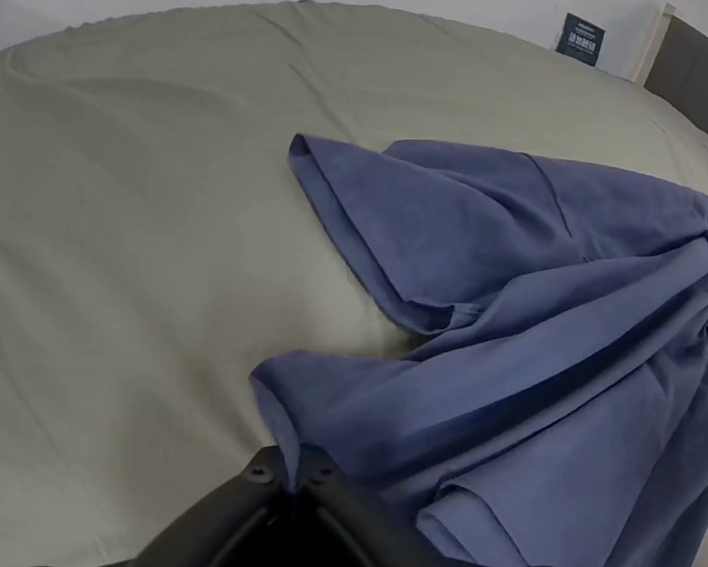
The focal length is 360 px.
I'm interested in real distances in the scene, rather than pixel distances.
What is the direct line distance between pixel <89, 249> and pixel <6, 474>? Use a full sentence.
A straight line from pixel <89, 249> to pixel <6, 474> would be 0.130 meters long.

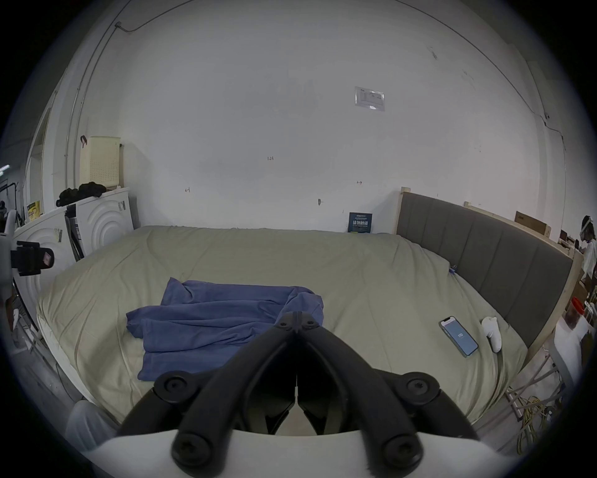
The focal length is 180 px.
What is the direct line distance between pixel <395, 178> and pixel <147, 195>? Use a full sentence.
A straight line from pixel <395, 178> to pixel <147, 195> would be 1.997 meters long.

